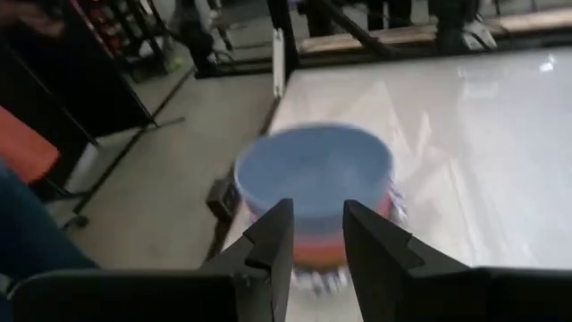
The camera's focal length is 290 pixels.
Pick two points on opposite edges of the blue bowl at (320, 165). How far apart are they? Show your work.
Actual size ~ 14.1 cm
Edges: (238, 189), (391, 172)
Size in pixels = sqrt((391 - 238)**2 + (189 - 172)**2) = 154 px
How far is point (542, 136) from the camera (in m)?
0.413
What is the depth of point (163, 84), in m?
2.622
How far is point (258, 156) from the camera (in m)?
0.303
